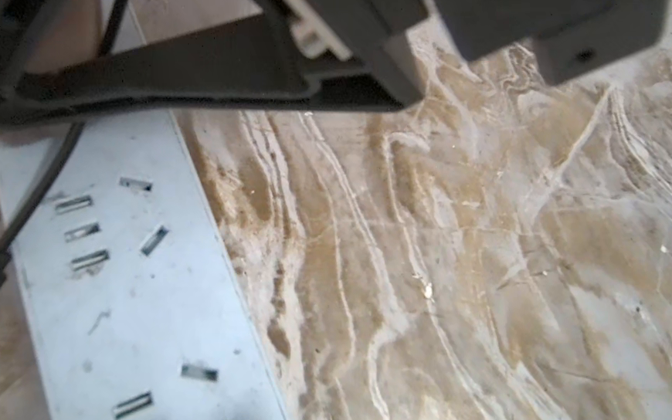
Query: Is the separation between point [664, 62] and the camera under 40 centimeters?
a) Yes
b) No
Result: a)
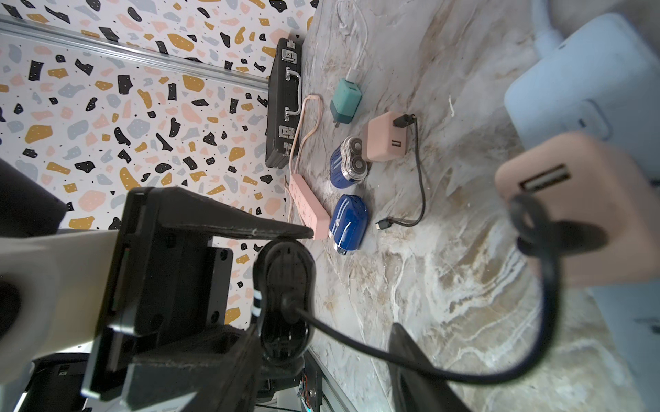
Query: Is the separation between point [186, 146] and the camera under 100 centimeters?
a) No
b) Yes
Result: b)
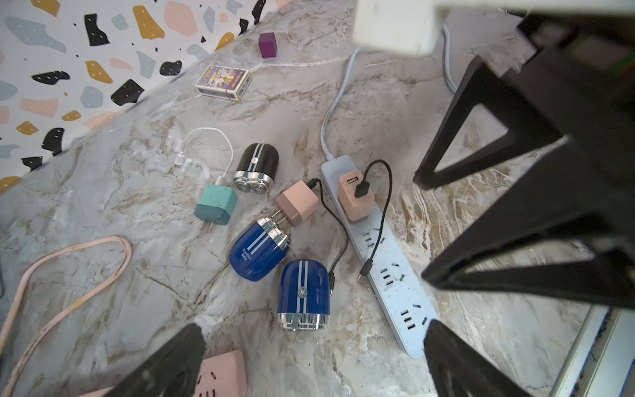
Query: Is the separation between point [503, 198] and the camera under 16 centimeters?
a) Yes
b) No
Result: a)
